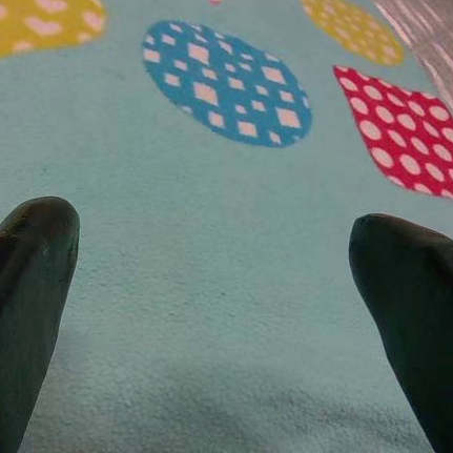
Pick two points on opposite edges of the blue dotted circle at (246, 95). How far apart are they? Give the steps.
Actual span ~ 12.8 cm
Opposite edges: (143, 42), (309, 128)
Span in the image = sqrt((309 - 143)**2 + (128 - 42)**2) = 187 px
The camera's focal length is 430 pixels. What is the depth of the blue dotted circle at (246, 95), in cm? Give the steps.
Distance from the camera = focal length * actual span / span in the image = 430 * 12.8 / 187 = 29.4 cm
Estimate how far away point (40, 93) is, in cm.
21.3
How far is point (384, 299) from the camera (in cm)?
8.8
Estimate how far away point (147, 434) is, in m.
0.136
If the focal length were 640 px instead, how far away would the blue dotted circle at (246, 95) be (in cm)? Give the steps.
Distance from the camera = focal length * actual span / span in the image = 640 * 12.8 / 187 = 43.8 cm
